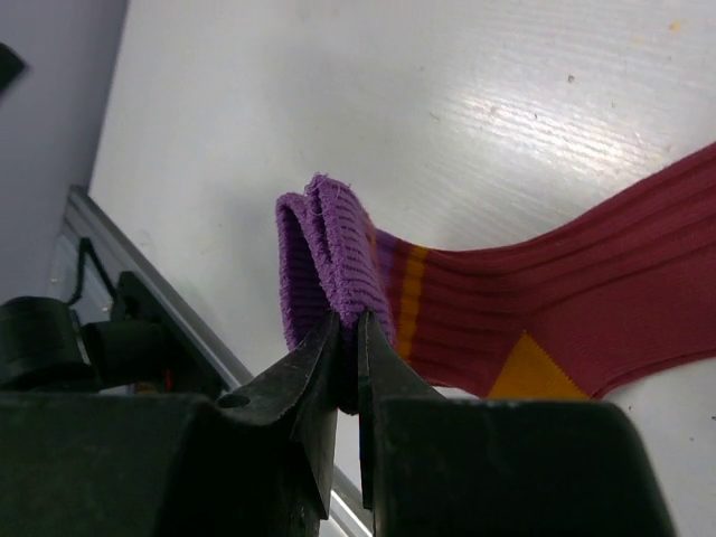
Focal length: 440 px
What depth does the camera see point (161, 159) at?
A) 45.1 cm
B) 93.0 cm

A)

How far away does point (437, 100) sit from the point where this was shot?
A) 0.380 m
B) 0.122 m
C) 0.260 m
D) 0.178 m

C)

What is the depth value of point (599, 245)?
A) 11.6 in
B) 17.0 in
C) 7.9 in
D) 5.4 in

C)

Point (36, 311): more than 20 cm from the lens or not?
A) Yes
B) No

A)

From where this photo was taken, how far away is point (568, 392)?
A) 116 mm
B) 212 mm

B)

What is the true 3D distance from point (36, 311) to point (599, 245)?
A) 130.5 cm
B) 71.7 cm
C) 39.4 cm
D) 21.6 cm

C)

